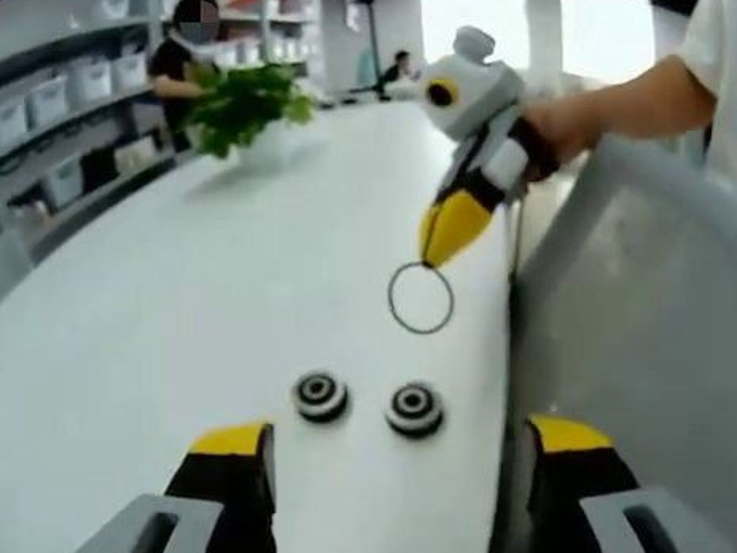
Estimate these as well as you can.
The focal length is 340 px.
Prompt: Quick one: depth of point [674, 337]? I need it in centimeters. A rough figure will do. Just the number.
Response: 14

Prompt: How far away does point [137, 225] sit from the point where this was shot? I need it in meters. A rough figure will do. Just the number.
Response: 0.69

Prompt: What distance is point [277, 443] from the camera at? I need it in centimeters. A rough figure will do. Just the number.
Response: 23

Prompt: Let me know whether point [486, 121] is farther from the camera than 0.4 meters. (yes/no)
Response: No

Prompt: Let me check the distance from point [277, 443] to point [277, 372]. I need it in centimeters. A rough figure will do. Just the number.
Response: 7

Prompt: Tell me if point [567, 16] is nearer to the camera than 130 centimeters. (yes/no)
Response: No

